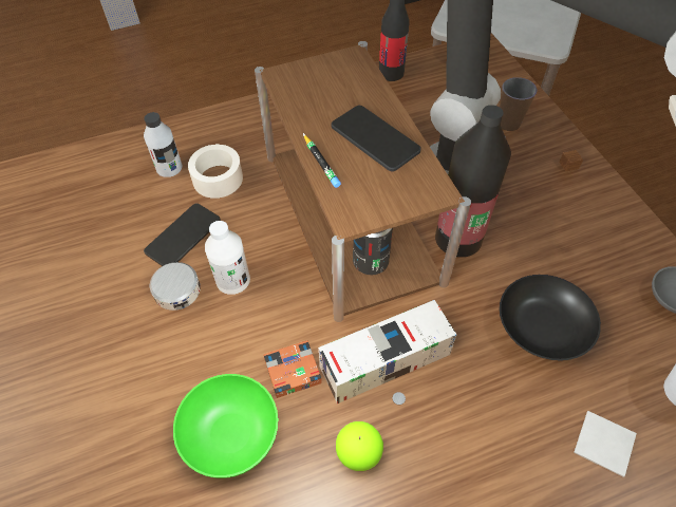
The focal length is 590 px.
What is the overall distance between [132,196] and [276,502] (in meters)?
0.672

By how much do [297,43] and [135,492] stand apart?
2.213 meters

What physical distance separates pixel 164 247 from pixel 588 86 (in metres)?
2.031

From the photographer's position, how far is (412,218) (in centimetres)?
87.0

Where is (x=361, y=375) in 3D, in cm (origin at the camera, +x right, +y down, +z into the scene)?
(3.6, 18.4, 89.4)

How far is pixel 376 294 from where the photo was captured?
104.9cm

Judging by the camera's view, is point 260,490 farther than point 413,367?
No

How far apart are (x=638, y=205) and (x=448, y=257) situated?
449mm

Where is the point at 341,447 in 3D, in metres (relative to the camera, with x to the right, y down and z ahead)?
(0.005, 0.279, 0.852)

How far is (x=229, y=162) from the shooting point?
1223 millimetres

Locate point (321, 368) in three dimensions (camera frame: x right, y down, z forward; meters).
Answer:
(-0.027, 0.187, 0.965)

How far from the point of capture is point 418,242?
111.3cm

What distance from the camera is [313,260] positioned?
1.104m

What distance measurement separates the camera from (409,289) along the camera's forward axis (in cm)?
105.4

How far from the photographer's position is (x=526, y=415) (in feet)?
3.064

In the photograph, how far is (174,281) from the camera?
1.037m

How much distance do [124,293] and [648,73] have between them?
7.727 ft

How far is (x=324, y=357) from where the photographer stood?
2.985 ft

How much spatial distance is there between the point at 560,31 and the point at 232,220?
53.54 inches
